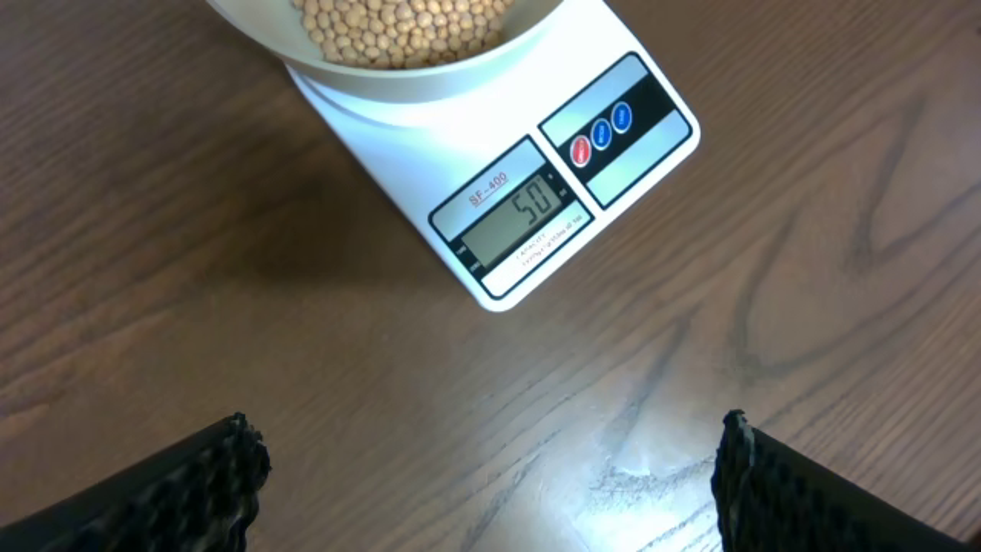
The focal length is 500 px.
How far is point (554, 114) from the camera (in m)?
0.255
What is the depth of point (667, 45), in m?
0.286
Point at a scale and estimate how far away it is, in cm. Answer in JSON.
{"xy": [512, 166], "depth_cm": 25.2}
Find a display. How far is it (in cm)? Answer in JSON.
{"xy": [523, 212], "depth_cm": 25.2}
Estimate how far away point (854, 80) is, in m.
0.292
